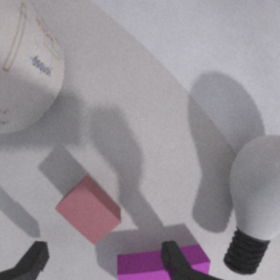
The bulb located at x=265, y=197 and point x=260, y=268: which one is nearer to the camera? bulb located at x=265, y=197
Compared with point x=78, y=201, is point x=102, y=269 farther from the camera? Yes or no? yes
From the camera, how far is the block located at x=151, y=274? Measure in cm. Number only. 10.4
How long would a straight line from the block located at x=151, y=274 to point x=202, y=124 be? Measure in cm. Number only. 9.6
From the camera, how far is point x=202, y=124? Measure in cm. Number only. 12.4
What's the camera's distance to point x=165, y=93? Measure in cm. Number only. 12.1
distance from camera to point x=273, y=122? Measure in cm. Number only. 13.1
